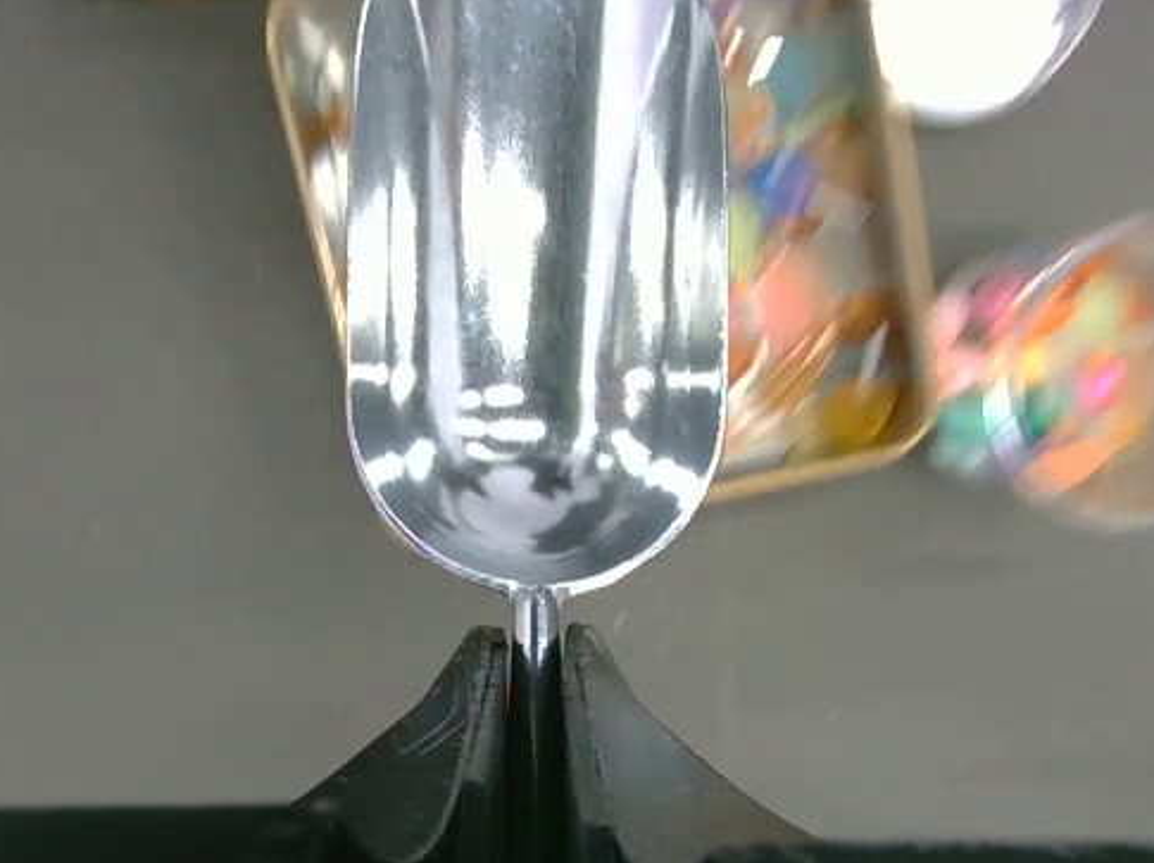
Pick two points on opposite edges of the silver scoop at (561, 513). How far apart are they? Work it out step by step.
Physical size ≈ 4.8 cm
Edges: (381, 513), (691, 513)
Apparent size = 691 − 381 = 310 px
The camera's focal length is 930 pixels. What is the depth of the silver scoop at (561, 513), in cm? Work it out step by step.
Depth = focal length × physical size / apparent size = 930 × 4.8 / 310 = 14.4 cm
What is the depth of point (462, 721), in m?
0.102
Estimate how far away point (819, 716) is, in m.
0.369
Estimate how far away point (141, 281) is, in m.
0.354
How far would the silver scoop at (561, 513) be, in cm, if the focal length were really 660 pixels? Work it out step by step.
Depth = focal length × physical size / apparent size = 660 × 4.8 / 310 = 10.2 cm
